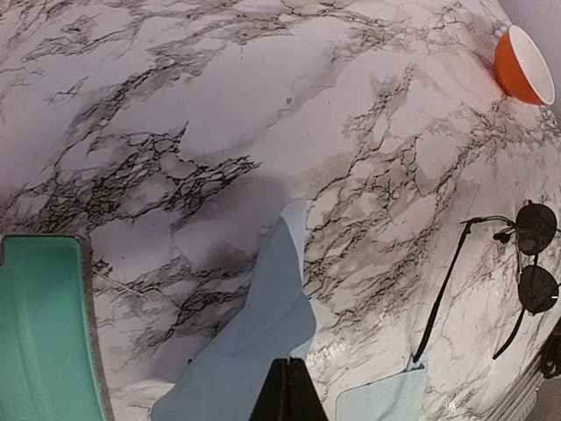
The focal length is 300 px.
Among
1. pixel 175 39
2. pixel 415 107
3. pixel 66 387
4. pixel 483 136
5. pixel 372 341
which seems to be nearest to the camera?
pixel 66 387

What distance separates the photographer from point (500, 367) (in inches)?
10.69

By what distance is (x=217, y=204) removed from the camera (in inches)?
7.54

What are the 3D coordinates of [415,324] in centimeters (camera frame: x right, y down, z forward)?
(11.3, 9.5, 23.1)

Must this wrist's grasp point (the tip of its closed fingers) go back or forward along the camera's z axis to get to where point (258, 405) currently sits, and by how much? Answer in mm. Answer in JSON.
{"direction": "back", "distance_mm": 28}

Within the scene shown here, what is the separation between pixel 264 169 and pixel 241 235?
0.157ft

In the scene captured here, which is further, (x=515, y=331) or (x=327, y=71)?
(x=515, y=331)

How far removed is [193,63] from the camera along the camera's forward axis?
192 mm

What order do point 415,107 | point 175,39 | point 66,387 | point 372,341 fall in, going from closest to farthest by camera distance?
point 66,387
point 175,39
point 372,341
point 415,107

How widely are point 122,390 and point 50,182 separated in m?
0.152

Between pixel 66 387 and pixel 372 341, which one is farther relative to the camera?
pixel 372 341

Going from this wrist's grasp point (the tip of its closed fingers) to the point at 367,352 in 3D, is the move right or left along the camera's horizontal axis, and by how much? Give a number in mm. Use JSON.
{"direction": "right", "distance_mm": 65}

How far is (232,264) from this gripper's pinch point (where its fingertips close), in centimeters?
10.7

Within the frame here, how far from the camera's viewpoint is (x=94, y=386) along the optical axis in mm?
154

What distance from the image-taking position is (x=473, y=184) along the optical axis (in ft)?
0.872

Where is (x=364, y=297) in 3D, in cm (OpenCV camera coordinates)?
(6.1, 6.3, 21.8)

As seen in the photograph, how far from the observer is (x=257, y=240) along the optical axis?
0.198 m

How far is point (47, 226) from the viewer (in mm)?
156

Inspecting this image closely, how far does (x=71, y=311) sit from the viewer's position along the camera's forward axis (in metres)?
0.155

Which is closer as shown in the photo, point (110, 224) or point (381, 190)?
point (110, 224)

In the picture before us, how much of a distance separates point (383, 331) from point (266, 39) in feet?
0.839

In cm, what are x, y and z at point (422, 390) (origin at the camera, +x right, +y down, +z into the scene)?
(13.2, 16.8, 23.1)

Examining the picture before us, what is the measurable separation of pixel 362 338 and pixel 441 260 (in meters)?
0.103

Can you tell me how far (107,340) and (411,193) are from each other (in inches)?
10.29

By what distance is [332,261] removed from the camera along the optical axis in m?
0.212

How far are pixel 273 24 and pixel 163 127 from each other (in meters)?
0.128

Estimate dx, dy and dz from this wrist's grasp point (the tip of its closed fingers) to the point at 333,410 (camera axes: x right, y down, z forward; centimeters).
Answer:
(3.8, 10.5, 11.1)
